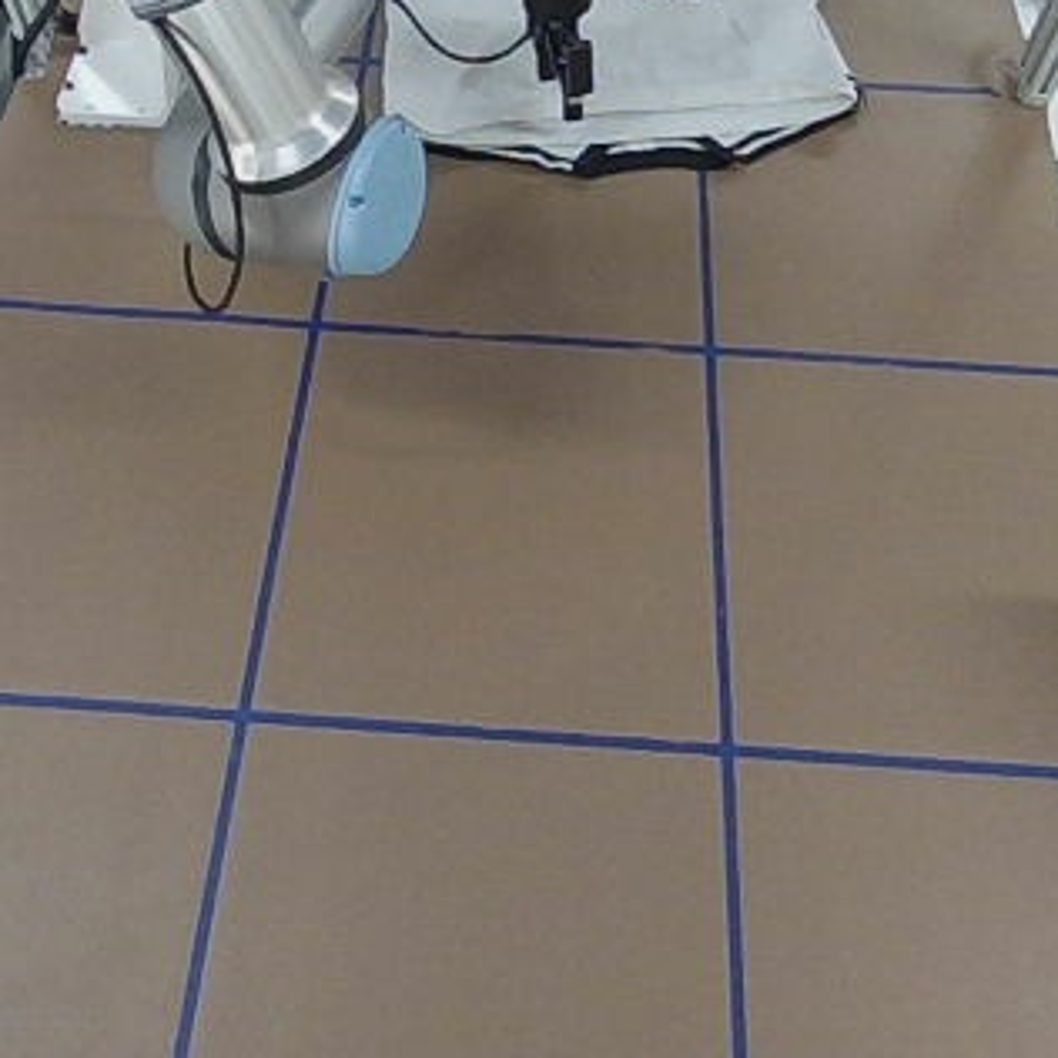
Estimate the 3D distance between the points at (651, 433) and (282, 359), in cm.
37.0
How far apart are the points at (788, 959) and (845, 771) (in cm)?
15.4
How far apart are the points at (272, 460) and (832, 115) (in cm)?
74.6
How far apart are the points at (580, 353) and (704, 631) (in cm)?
31.0
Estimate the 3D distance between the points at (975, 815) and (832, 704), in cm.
13.4
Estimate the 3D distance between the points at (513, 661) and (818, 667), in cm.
25.9
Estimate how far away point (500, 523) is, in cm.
112.5
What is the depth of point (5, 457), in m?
1.17
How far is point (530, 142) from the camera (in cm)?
139.9
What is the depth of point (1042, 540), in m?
1.12
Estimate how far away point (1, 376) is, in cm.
121.9
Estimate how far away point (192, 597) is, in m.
1.08
